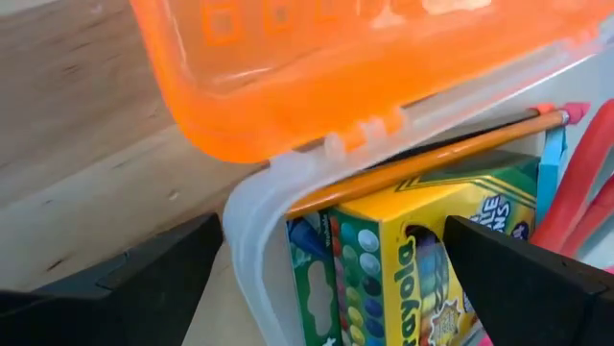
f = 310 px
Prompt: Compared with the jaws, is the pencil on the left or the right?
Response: right

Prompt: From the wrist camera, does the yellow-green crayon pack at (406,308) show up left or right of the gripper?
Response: right

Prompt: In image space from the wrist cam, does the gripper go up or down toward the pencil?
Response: up

